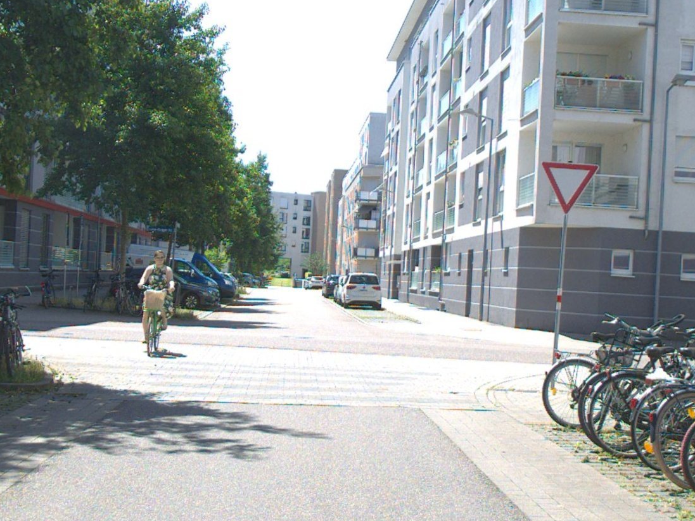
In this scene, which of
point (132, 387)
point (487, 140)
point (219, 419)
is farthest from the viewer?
point (487, 140)

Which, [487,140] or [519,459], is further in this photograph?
[487,140]

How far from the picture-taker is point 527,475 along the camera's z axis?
812 cm

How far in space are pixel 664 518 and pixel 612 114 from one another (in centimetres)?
2587

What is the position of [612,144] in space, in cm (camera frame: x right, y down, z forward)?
(873, -367, 3401)

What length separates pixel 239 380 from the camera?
14.6m

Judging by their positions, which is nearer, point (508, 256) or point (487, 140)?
point (508, 256)

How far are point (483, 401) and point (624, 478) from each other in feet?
16.4

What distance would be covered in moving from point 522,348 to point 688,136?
10659mm

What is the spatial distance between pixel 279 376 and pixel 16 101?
544cm

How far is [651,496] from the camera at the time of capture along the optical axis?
7.40m

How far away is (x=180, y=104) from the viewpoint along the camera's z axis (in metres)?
32.3

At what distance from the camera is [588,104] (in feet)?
103

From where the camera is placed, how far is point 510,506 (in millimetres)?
6902

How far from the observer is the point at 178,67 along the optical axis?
3285 cm

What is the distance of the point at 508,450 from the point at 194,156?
2707 centimetres

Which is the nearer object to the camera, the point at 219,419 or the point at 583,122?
the point at 219,419

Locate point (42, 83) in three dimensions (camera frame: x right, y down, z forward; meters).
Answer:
(-4.24, -2.34, 14.15)

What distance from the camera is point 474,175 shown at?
136ft

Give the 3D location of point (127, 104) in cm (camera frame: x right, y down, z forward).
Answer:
(-692, -468, 3212)

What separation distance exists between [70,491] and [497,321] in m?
29.8

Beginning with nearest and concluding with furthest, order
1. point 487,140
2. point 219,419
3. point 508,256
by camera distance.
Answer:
point 219,419 < point 508,256 < point 487,140

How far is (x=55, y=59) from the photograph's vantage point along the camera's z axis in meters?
12.9
